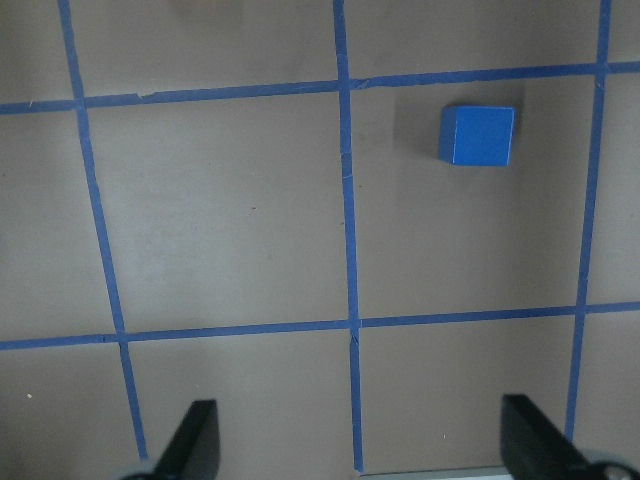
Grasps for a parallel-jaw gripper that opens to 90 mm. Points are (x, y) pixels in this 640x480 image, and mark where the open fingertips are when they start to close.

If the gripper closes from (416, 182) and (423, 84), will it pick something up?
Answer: No

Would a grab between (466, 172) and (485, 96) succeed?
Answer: Yes

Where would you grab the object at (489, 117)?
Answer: [[465, 183], [474, 85]]

